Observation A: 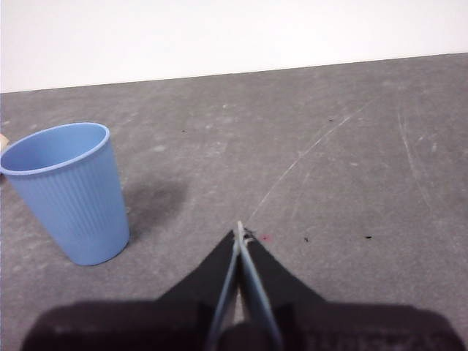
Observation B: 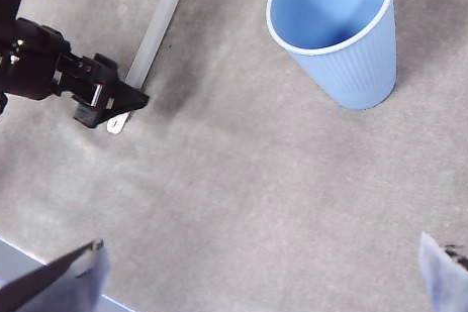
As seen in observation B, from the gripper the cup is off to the right.
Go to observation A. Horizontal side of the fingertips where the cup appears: left
